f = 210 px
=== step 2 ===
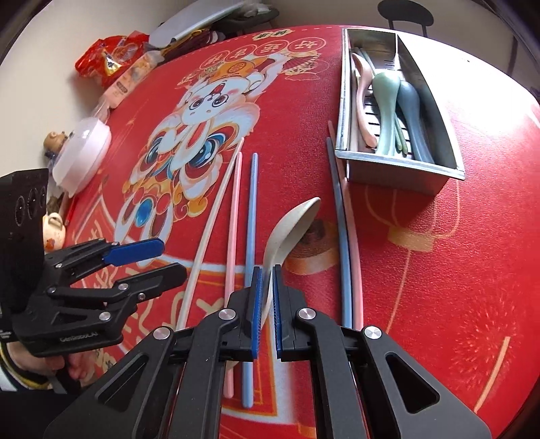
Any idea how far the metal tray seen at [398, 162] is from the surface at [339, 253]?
0.075 meters
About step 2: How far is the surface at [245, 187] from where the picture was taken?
0.190 meters
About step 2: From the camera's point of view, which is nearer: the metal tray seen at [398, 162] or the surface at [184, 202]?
the metal tray seen at [398, 162]
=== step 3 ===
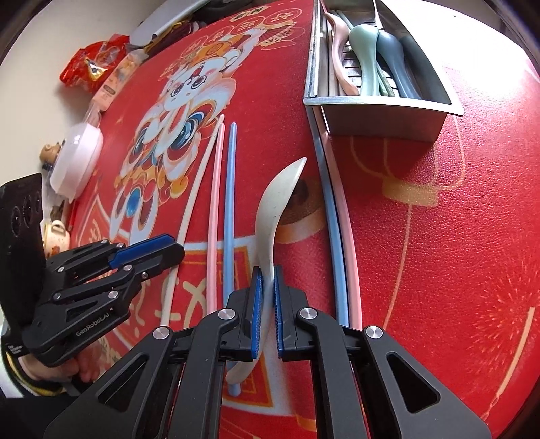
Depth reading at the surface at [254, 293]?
0.093 meters
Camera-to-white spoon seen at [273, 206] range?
0.109 meters
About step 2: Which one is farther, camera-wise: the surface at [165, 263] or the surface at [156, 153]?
the surface at [156, 153]
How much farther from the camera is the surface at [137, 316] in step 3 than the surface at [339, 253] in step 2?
0.035 meters
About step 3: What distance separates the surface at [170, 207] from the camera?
0.188 meters
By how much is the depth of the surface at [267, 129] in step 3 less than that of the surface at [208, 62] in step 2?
0.199 meters
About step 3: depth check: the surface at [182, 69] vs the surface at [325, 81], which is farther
the surface at [182, 69]
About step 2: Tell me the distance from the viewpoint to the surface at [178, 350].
0.062 meters
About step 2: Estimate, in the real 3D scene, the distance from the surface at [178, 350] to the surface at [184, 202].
0.174 meters
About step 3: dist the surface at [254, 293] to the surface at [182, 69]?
0.411 meters
